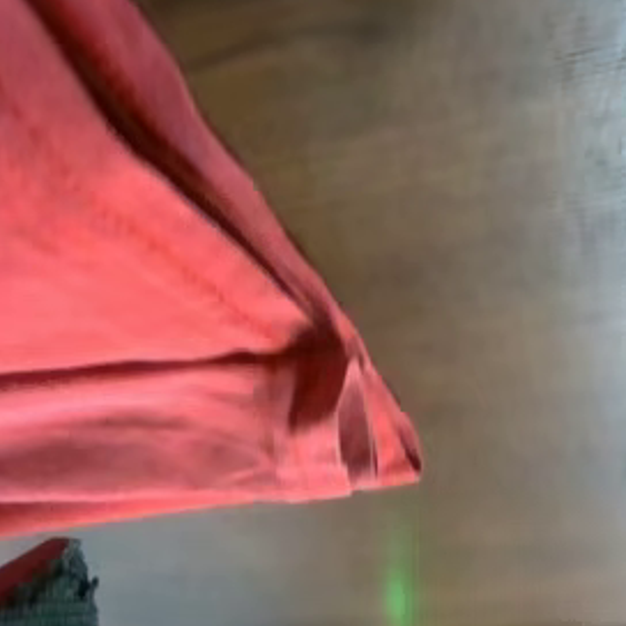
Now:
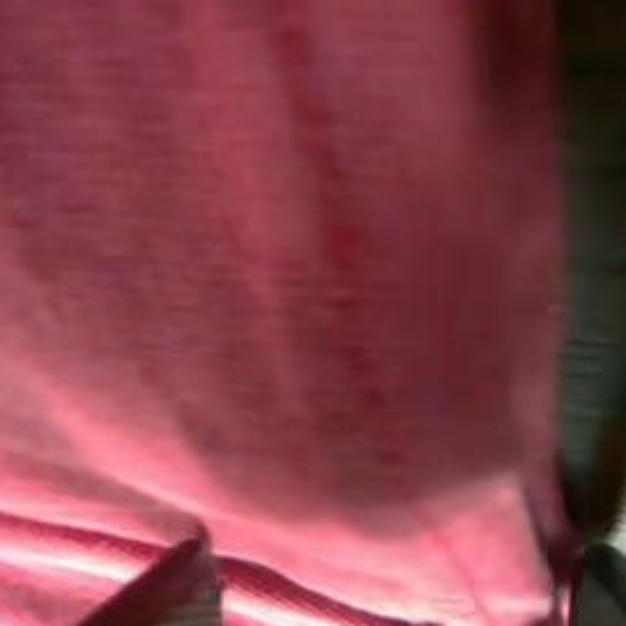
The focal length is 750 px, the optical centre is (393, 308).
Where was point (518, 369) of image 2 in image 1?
[187, 142]
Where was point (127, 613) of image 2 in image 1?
on the gripper
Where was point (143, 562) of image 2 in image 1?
[49, 395]
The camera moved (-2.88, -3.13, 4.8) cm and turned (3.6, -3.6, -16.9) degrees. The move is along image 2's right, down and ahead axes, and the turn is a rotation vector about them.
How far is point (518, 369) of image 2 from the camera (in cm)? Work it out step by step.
Match in image 1: (187, 142)
Lens distortion: small
Without the rotation = (187, 142) rotated by (-3.6, 3.6, 16.9) degrees = (287, 148)
Shift in x = 287 - 518 = -231 px
Pixels from centre = 287 - 393 = -106 px
Depth = (focal length × move right - pixels from centre × move ahead) / shift = (750 × (-2.88) - (-106) × 4.8) / (-231) = (-2160 - (-508.8)) / (-231) = -1651.2 / (-231) = 7.1 cm
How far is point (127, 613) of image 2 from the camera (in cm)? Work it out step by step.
Match in image 1: it moves with the camera, so can't triangulate
Estimated depth ≈ 7.2 cm
